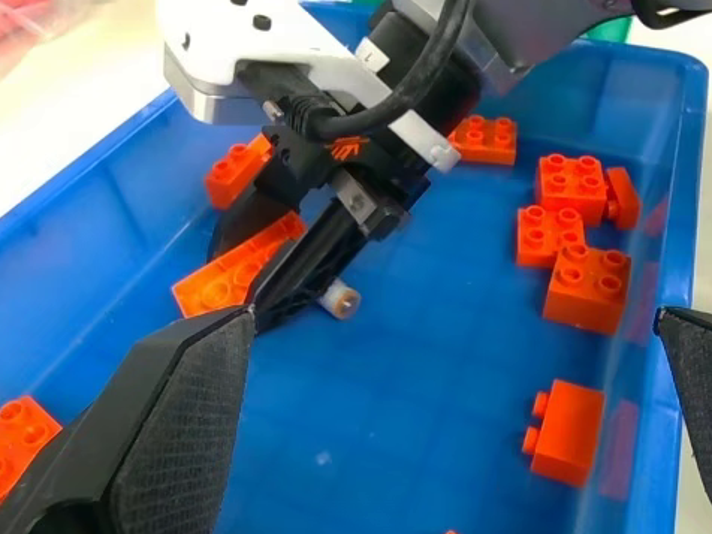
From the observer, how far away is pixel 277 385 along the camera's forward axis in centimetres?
23.2

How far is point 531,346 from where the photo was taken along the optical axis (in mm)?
229

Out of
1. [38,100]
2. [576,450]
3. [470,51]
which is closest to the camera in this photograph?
[576,450]

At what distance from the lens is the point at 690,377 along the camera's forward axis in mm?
90

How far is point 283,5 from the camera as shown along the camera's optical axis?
0.196m

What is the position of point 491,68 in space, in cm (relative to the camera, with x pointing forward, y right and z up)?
(21.9, 5.1, 7.5)

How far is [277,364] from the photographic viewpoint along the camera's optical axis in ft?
0.784

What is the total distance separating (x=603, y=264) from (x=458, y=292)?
6.2cm

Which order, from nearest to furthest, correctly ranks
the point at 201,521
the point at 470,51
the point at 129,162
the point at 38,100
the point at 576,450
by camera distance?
the point at 201,521 → the point at 576,450 → the point at 470,51 → the point at 129,162 → the point at 38,100

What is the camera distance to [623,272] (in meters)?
0.226

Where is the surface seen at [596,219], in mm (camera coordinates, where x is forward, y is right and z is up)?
(267, 112, 22)

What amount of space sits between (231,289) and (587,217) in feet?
0.539

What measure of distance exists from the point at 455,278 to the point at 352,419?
8.1 centimetres

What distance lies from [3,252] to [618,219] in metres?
0.250

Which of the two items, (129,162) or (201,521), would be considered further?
(129,162)

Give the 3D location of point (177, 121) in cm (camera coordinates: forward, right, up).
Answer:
(28.2, -8.3, 6.7)

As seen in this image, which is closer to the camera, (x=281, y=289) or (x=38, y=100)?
(x=281, y=289)

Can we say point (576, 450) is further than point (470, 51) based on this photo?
No

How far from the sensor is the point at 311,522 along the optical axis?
0.626 ft

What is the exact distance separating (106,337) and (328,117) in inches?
5.94

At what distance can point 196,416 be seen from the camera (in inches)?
3.08

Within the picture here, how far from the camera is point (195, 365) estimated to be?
7.9cm

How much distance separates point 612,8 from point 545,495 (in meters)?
0.165
